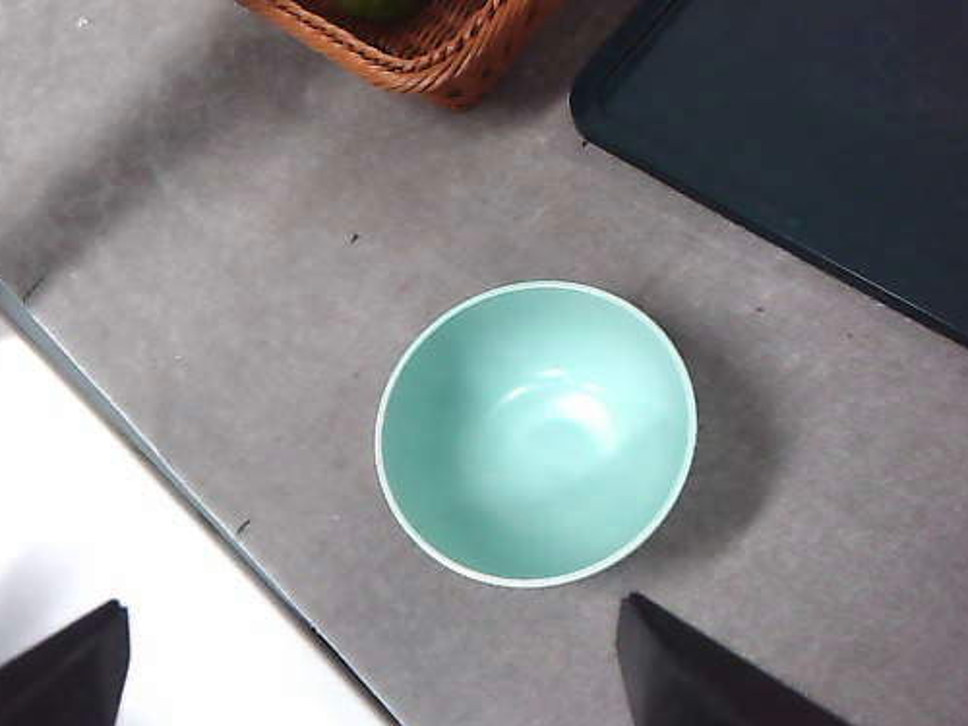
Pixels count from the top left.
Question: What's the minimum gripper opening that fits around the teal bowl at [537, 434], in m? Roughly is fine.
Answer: 0.12

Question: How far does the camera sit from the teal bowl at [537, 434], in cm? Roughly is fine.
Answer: 37

